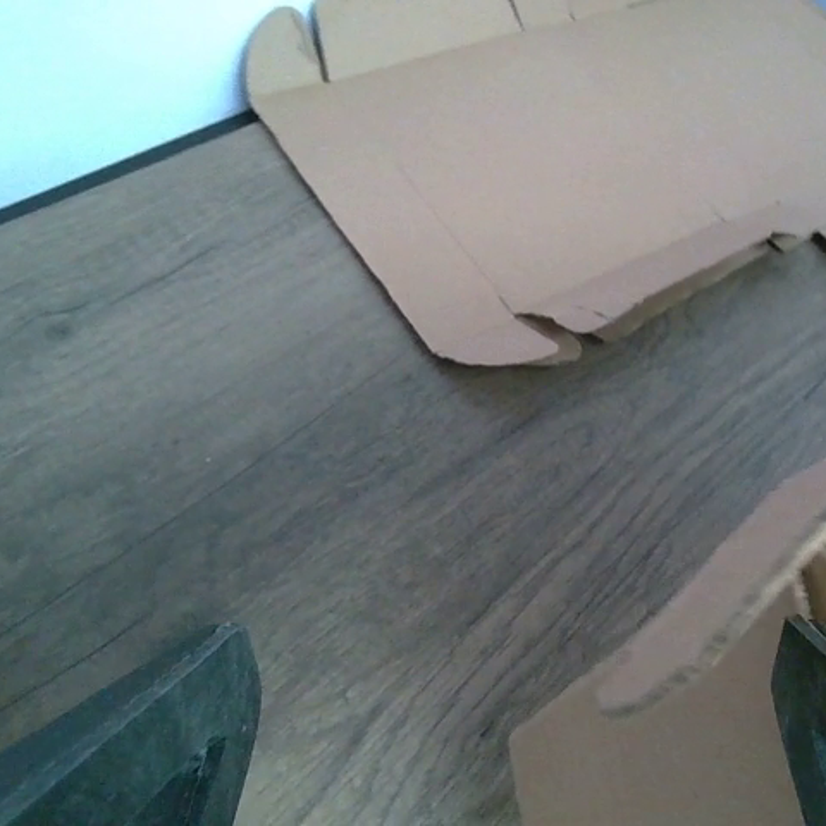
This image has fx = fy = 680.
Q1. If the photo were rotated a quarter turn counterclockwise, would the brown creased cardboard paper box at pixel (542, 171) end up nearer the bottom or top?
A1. top

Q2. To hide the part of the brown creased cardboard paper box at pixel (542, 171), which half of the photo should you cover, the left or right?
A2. right

